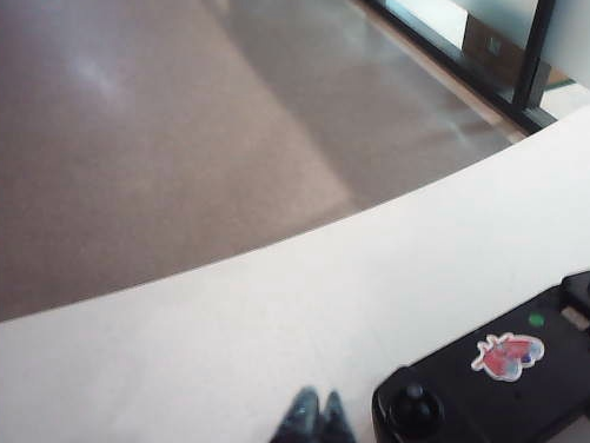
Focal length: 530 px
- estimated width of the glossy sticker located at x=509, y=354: 3.6 cm.
